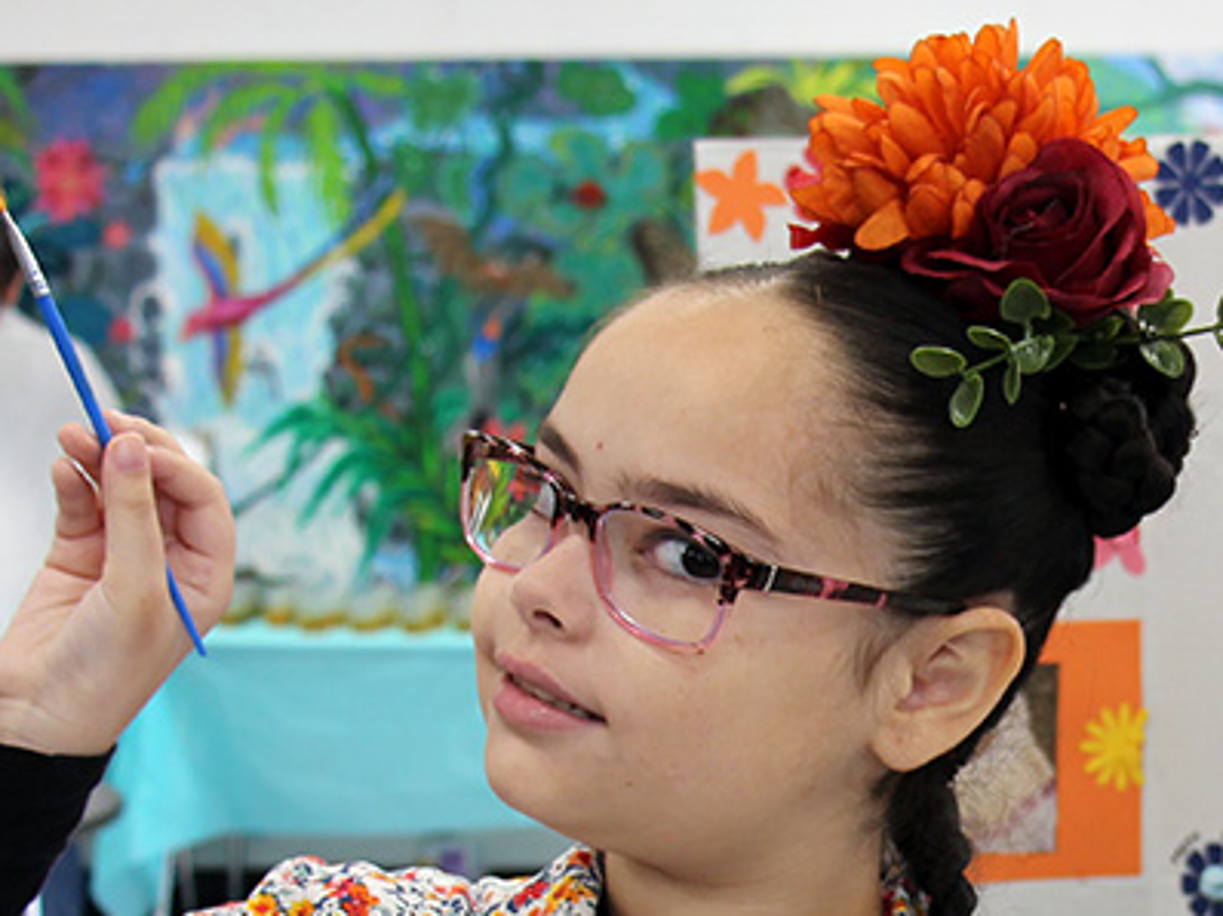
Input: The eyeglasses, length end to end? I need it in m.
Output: Around 0.14 m.
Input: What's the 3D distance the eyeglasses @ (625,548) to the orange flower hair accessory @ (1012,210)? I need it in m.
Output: Around 0.17 m.
